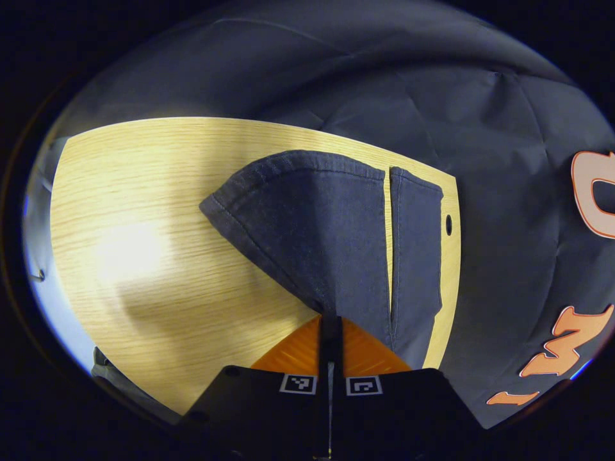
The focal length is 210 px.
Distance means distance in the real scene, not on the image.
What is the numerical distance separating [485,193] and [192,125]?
73.4cm

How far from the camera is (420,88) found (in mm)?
428

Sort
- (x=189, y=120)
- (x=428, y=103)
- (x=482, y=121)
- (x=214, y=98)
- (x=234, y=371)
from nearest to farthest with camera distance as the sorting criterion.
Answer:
(x=234, y=371), (x=189, y=120), (x=482, y=121), (x=428, y=103), (x=214, y=98)

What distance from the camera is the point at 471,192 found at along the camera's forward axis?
1.650ft

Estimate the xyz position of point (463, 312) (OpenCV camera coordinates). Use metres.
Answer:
(0.559, 0.342, 0.532)

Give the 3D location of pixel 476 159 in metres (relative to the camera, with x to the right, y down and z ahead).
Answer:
(0.538, -0.272, 0.462)

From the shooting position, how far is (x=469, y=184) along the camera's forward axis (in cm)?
50.3

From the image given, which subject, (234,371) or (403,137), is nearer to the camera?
(234,371)

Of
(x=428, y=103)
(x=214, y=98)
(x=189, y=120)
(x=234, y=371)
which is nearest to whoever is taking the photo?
(x=234, y=371)

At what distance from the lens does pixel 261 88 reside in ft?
1.795

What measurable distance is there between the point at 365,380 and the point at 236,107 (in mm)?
929

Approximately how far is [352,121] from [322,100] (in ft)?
0.501

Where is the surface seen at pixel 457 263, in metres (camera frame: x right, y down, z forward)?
(0.489, 0.123, 0.534)

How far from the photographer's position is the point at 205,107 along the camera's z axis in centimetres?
60.0

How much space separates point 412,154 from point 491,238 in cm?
43.7

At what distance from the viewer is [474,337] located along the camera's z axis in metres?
0.468

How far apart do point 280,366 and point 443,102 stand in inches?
30.68

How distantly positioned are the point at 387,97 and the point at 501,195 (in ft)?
1.735

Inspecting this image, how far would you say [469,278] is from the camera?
0.524 metres

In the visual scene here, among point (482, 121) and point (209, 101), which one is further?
point (209, 101)

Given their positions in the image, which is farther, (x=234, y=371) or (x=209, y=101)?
(x=209, y=101)

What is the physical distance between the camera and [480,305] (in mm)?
474

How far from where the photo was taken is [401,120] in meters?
0.569
